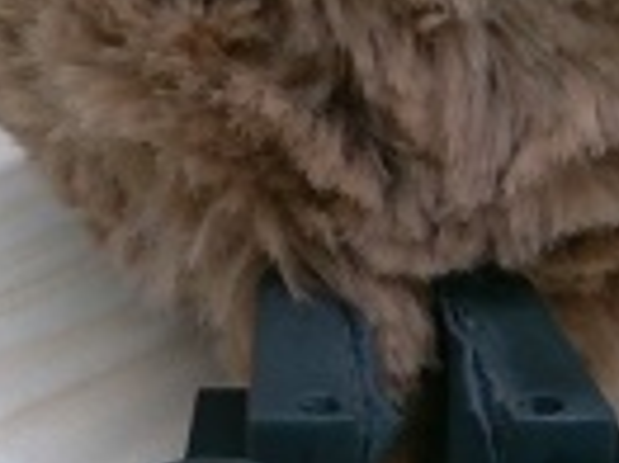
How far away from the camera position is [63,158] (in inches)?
4.58

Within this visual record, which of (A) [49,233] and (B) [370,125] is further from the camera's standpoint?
(A) [49,233]

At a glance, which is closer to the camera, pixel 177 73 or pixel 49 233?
pixel 177 73

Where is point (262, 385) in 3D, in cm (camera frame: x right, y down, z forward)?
(-0.4, 1.2, 8.1)

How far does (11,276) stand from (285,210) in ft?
0.253

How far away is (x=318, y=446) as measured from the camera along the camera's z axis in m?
0.077

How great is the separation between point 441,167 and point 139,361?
0.072 metres

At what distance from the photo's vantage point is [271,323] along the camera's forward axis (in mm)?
91

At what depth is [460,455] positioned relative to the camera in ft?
0.275

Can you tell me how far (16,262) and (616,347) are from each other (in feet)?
0.311

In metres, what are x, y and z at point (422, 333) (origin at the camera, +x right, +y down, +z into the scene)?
(0.010, 0.009, 0.094)

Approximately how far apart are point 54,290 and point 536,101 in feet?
0.299

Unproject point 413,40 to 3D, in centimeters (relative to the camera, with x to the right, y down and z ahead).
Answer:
(0.9, -1.6, 8.6)

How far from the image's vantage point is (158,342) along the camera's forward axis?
0.151 m

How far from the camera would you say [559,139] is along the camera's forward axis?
88mm

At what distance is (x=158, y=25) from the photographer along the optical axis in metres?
0.090

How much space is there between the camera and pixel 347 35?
0.086 meters

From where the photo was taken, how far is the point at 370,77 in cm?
8.7
